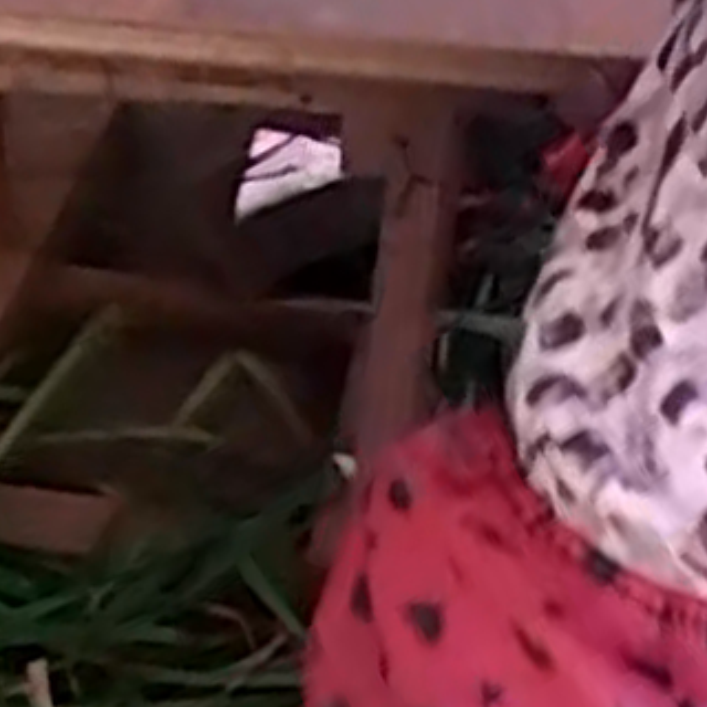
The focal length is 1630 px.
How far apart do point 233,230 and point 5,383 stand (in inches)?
7.94

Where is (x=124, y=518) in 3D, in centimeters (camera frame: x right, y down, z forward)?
(-10.1, 7.2, 71.3)

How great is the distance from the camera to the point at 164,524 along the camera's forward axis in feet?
2.328

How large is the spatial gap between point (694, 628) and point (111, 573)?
0.418m

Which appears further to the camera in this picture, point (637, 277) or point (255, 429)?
point (255, 429)

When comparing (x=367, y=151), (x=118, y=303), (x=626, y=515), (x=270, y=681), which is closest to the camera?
(x=626, y=515)

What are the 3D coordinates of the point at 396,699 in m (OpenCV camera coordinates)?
(0.008, 0.065, 0.304)

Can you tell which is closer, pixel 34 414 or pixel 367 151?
pixel 367 151

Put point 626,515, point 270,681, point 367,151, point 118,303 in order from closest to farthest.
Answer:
point 626,515 < point 367,151 < point 270,681 < point 118,303

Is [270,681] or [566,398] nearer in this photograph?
[566,398]

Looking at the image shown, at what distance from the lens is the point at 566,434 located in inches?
11.49

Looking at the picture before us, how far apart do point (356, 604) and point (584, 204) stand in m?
0.091

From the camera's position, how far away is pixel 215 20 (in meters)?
0.520

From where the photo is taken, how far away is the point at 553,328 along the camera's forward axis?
0.303m

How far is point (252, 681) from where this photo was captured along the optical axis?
64.7 cm

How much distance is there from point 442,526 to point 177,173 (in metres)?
0.624

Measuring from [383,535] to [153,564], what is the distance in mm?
383

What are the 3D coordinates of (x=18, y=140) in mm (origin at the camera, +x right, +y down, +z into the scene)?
(-183, -116, 886)

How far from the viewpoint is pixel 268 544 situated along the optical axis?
69.5 centimetres

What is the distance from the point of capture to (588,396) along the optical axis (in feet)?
0.968

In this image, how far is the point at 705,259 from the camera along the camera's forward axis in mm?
276

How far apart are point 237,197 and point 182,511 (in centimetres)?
25.5

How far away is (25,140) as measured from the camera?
884mm
